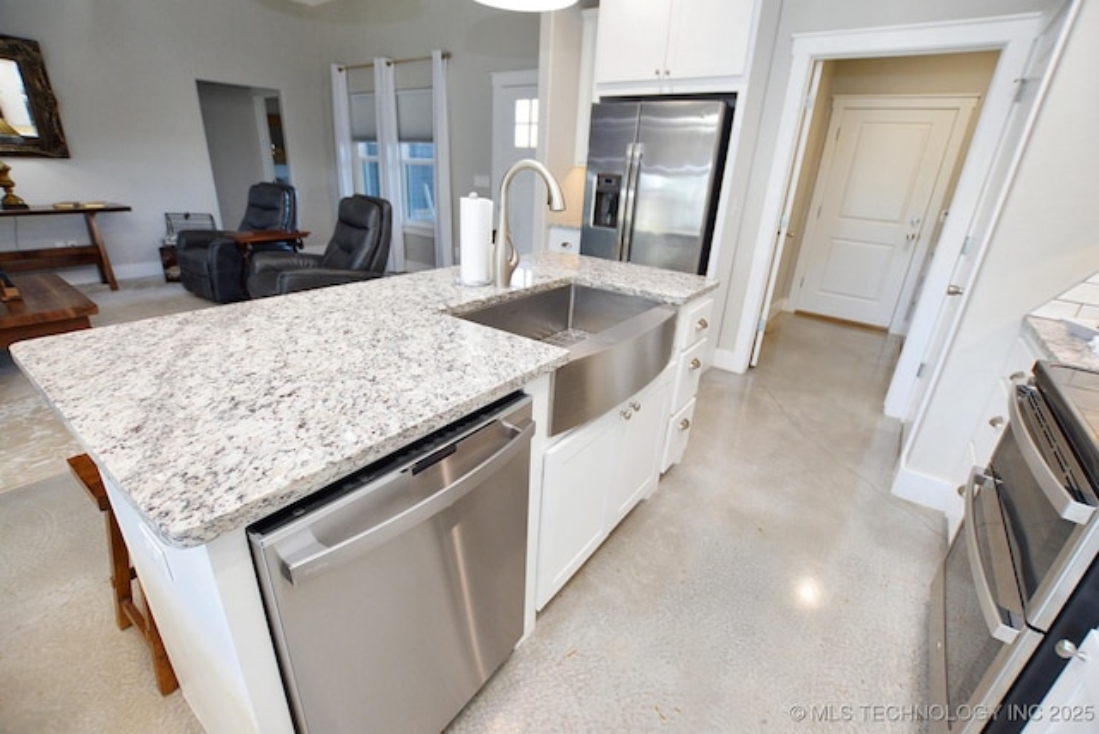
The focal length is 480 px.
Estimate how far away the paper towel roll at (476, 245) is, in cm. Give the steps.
Opposite edges: (475, 193), (475, 286)
True size ≈ 31.4 cm
Size in the image = 286 - 193 = 93 px
Depth = focal length * true size / size in the image = 480 * 31.4 / 93 = 162.1 cm
